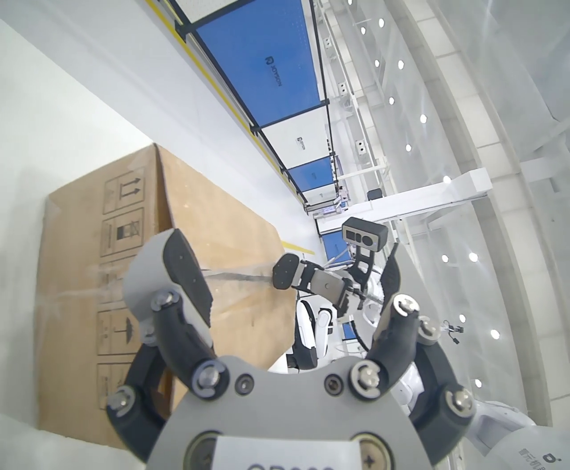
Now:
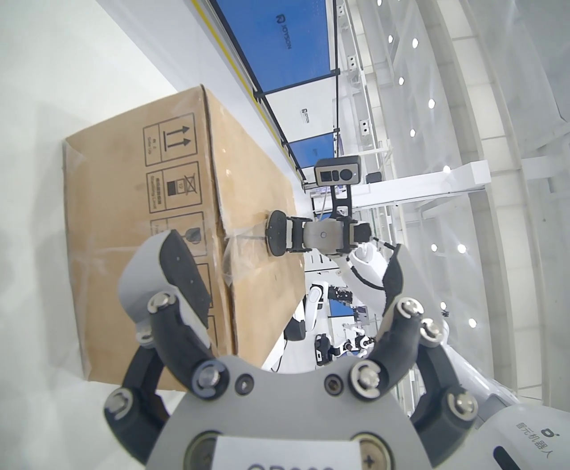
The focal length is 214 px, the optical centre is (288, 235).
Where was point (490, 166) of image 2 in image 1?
[489, 172]
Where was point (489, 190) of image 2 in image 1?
[491, 196]
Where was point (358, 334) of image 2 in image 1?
hidden
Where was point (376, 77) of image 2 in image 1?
[367, 99]
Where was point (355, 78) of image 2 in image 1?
[347, 102]
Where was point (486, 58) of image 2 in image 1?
[471, 70]
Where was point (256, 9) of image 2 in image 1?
[246, 54]
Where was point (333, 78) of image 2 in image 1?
[323, 107]
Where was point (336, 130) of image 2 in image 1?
[332, 153]
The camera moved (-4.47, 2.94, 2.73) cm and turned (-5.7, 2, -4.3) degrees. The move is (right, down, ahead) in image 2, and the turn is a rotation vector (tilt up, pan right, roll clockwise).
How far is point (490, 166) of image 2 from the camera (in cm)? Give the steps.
Same point in image 1: (489, 172)
Lens distortion: too large to triangulate
Estimated depth ≈ 399.8 cm
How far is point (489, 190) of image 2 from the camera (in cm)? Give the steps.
Same point in image 1: (491, 196)
Lens distortion: too large to triangulate
Estimated depth ≈ 407.6 cm
